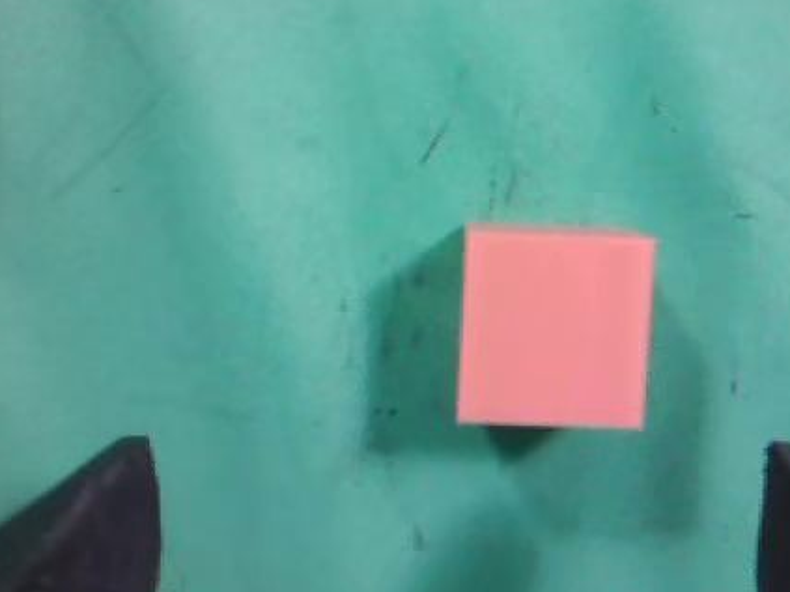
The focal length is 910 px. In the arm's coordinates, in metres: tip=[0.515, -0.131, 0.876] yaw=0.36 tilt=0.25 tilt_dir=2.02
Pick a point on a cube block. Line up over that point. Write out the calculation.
Cube block: at (555, 327)
Going straight down, the gripper lands at: (455, 372)
Error right in the picture ≈ 0.017 m
Error up in the picture ≈ 0.008 m
Picture right, in the arm's axes = (cos(yaw), sin(yaw)) = (cos(0.36), sin(0.36)) = (0.936, 0.352)
Picture up, in the arm's axes = (-sin(yaw), cos(yaw)) = (-0.352, 0.936)
Move = error right × picture right + error up × picture up = 0.017 × (0.936, 0.352) + 0.008 × (-0.352, 0.936) = (0.013, 0.013) m
New position = tip + move = (0.515, -0.131) + (0.013, 0.013) = (0.528, -0.118) m
Distance to move = √(0.013² + 0.013²) = 0.018 m
Lined up to begin with (within 0.02 m)? 0.018 < 0.02, so yes
